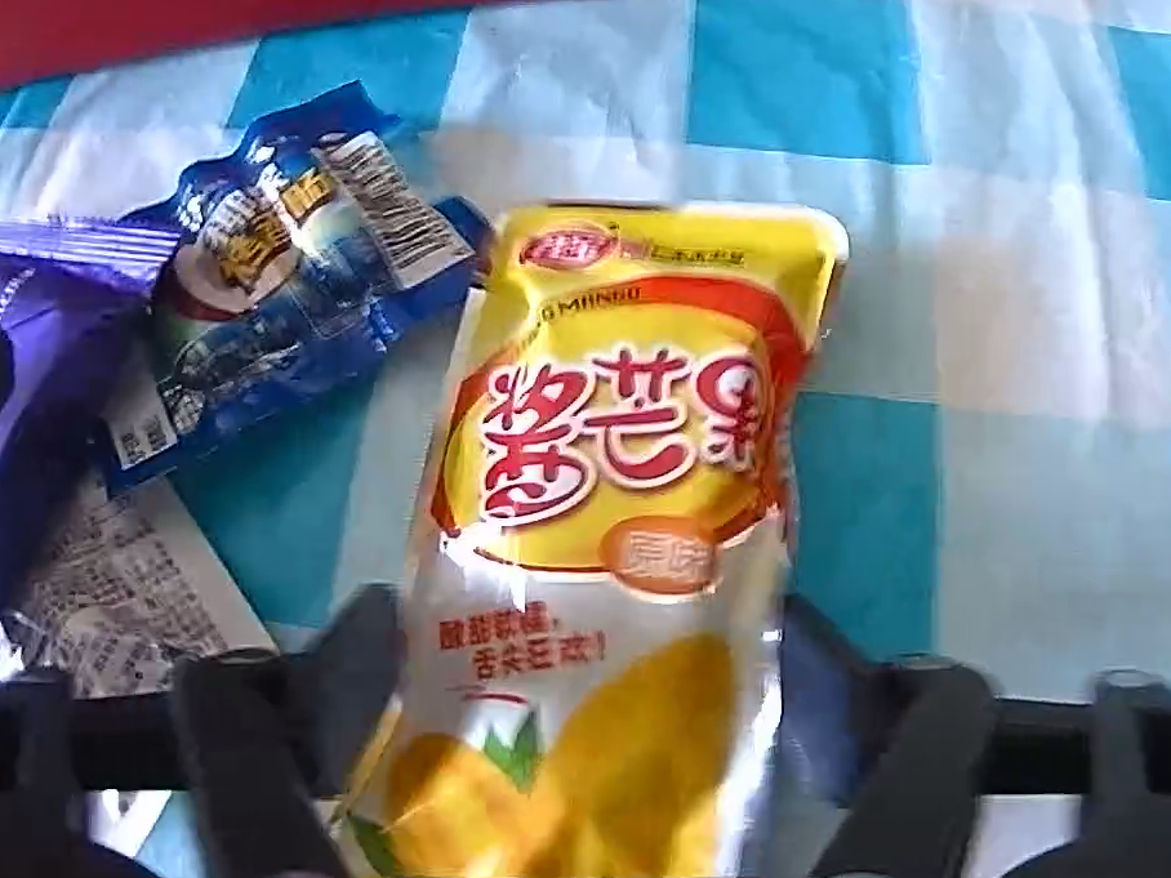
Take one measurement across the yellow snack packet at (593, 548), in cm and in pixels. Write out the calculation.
Actual span ≈ 5.6 cm
Opposite edges: (414, 522), (784, 576)
Span in the image = √((784 − 414)² + (576 − 522)²) = 374 px
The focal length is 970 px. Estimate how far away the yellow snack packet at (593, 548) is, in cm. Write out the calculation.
Distance from the camera = focal length × actual span ÷ span in the image = 970 × 5.6 ÷ 374 = 14.5 cm
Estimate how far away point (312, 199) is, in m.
0.185
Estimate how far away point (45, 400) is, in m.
0.158
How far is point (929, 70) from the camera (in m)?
0.209
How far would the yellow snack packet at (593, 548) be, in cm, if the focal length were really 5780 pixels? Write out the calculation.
Distance from the camera = focal length × actual span ÷ span in the image = 5780 × 5.6 ÷ 374 = 86.5 cm
